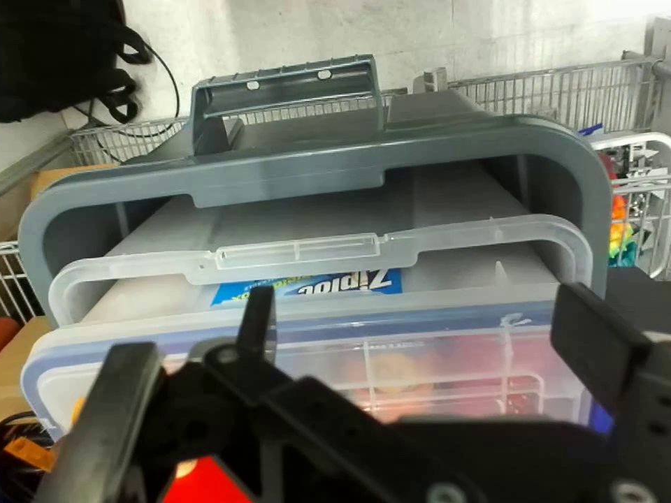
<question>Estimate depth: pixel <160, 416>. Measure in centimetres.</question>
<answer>approx. 10.3 cm</answer>
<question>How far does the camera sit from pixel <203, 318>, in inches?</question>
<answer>approx. 12.8 in</answer>
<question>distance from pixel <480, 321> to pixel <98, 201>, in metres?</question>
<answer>approx. 0.261 m</answer>
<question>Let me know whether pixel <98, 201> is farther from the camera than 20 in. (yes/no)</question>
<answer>no</answer>
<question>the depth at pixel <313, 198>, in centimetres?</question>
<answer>approx. 46.1 cm</answer>
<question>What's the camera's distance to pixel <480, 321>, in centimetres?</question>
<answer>approx. 30.3 cm</answer>
